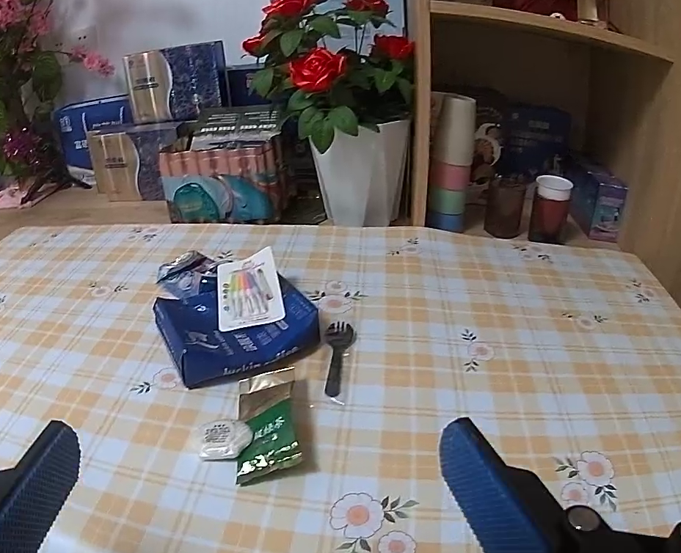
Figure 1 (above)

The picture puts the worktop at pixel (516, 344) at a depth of 18.6 in.
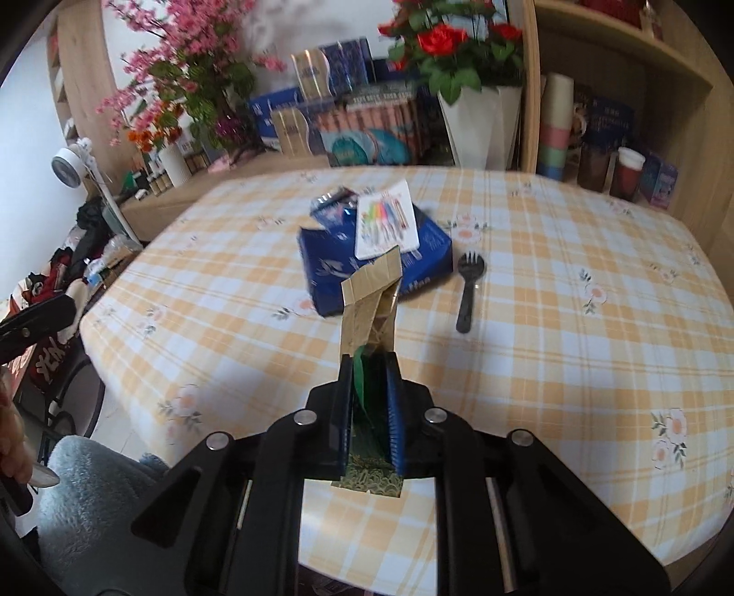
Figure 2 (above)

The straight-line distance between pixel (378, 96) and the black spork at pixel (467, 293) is 22.3 in.
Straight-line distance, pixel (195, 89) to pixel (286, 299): 36.4 in.
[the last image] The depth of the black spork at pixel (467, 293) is 10.5 in.
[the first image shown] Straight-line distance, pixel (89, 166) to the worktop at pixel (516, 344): 41.9 in.
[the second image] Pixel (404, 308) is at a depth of 10.6 in.
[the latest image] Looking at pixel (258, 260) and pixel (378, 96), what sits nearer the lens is pixel (258, 260).
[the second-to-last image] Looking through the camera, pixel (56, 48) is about 36.9 in away.
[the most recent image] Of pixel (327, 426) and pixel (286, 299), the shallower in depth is pixel (327, 426).
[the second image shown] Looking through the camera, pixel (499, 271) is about 11.1 in away.
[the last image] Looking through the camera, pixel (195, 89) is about 25.1 in away.
